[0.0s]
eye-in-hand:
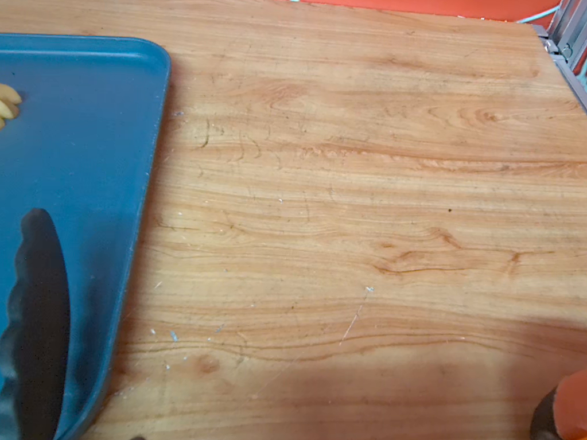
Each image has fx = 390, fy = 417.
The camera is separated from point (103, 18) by 361 mm.
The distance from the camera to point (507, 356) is 171 mm.
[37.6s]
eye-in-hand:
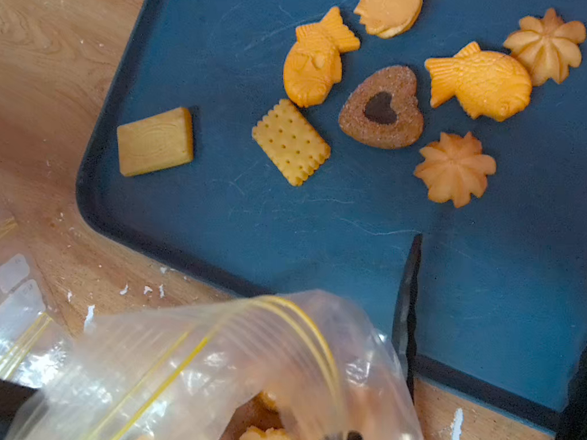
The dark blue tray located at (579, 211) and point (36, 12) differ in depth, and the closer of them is the dark blue tray located at (579, 211).
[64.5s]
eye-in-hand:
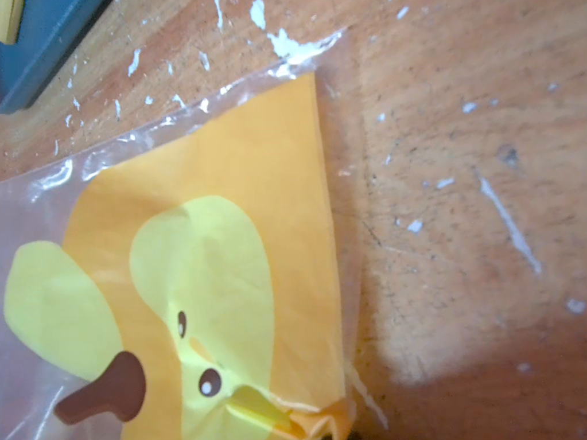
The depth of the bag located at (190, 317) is 128 mm.
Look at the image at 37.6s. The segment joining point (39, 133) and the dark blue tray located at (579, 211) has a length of 389 mm.
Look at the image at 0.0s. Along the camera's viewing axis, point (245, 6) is 392 mm out.
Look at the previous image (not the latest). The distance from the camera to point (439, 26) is 243 mm.
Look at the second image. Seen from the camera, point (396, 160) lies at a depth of 239 mm.
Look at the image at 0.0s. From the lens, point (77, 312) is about 185 mm away.
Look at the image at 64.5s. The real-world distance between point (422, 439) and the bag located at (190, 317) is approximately 78 mm.
